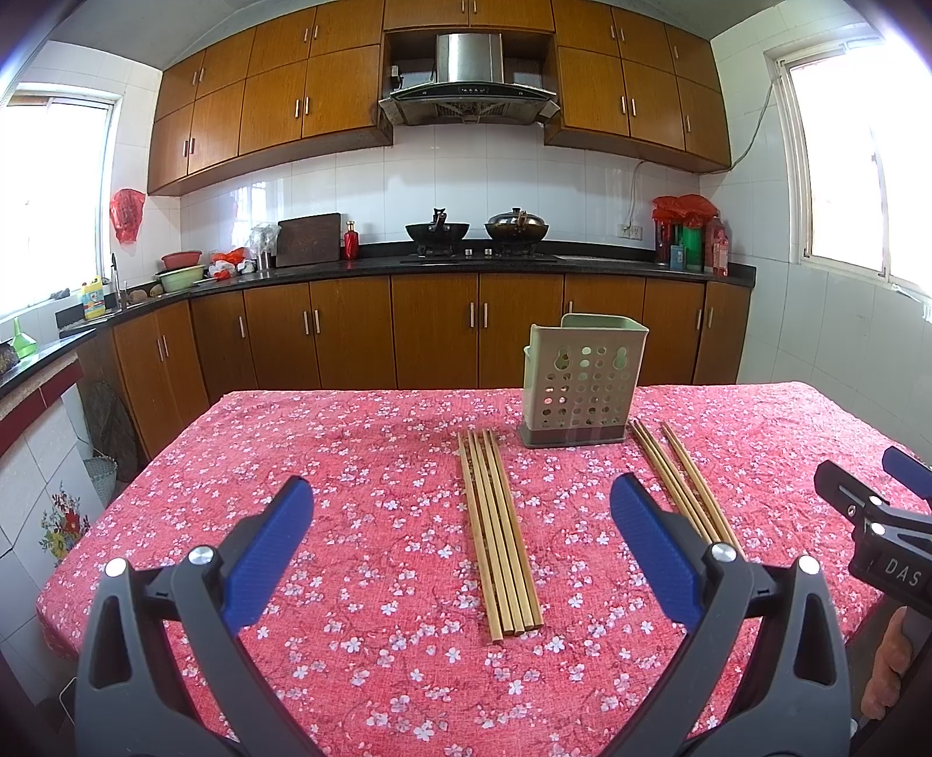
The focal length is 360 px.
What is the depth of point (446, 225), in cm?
152.2
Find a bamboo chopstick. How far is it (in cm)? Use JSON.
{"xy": [502, 576], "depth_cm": 23.2}
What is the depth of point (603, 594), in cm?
20.9
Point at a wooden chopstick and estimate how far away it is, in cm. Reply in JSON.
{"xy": [493, 616], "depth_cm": 19.8}
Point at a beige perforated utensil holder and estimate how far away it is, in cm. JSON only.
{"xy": [581, 366], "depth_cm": 36.3}
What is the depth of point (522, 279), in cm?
148.4
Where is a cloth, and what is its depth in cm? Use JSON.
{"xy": [373, 645], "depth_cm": 17.5}
